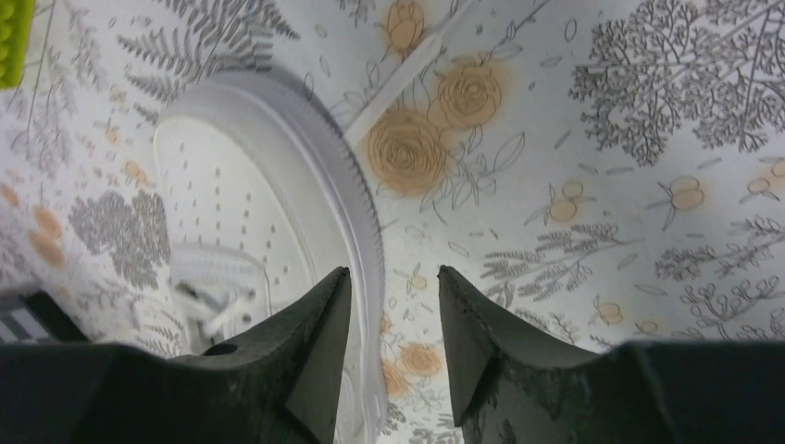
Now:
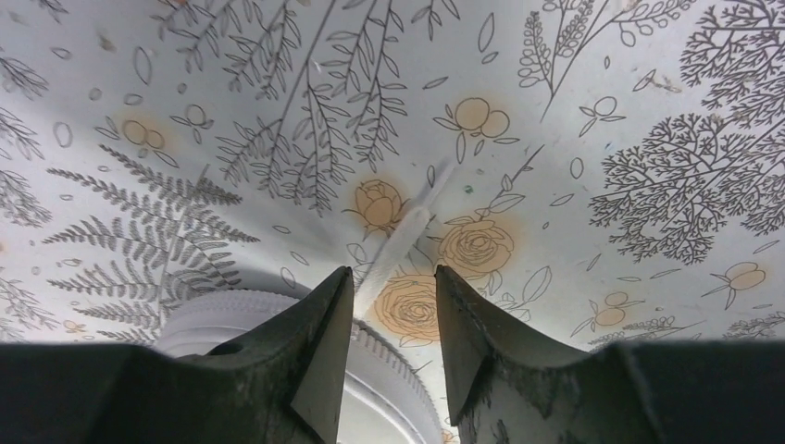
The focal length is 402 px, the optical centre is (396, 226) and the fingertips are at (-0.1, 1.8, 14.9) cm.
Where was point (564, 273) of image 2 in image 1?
[535, 145]
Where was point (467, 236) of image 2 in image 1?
[466, 80]
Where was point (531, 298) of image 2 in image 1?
[501, 167]
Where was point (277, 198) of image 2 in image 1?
out of view
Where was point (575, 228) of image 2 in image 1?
[555, 96]
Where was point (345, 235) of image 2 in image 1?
[369, 52]
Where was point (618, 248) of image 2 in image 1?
[586, 129]
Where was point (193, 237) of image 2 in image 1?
[248, 20]
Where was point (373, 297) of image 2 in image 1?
[369, 126]
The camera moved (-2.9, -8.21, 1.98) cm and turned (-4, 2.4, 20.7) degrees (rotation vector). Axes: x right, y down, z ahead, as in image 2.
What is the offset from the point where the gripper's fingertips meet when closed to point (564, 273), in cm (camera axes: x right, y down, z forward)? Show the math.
In image 1: (535, 145)
Lens distortion: small
Corrected for the turn = (535, 145) rotated by (4, -2.4, -20.7) degrees = (477, 75)
Disparity in y = 75 − 273 = -198 px
Pixels from centre = 75 − 226 = -151 px
Depth = (focal length × move down − pixels from centre × move ahead) ÷ disparity = (402 × (-8.21) − (-151) × 1.98) ÷ (-198) = (-3300.42 − (-298.98)) ÷ (-198) = -3001.44 ÷ (-198) = 15.2 cm
Right of the camera = (x − centre x) × depth ÷ focal length = (564 − 396) × 15.2 ÷ 402 = 6.4 cm
Down from the camera = (y − centre y) × depth ÷ focal length = (273 − 226) × 15.2 ÷ 402 = 1.8 cm
From the fingertips = (right, down, depth) − fingertips = (6.4, 1.8, 15.2) − (-0.1, 1.8, 14.9) = (6.5, 0.0, 0.3) cm
Between the fingers? no
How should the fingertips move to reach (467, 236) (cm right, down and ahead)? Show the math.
In image 1: (466, 80)
Lens distortion: small
Corrected for the turn = (466, 80) rotated by (4, -2.4, -20.7) degrees = (388, 36)
Disparity in y = 36 − 236 = -200 px
Pixels from centre = 36 − 226 = -190 px
Depth = (focal length × move down − pixels from centre × move ahead) ÷ disparity = (402 × (-8.21) − (-190) × 1.98) ÷ (-200) = (-3300.42 − (-376.2)) ÷ (-200) = -2924.22 ÷ (-200) = 14.6 cm
Right of the camera = (x − centre x) × depth ÷ focal length = (467 − 396) × 14.6 ÷ 402 = 2.6 cm
Down from the camera = (y − centre y) × depth ÷ focal length = (236 − 226) × 14.6 ÷ 402 = 0.4 cm
From the fingertips = (right, down, depth) − fingertips = (2.6, 0.4, 14.6) − (-0.1, 1.8, 14.9) = (2.7, -1.4, -0.3) cm
Between the fingers? maybe
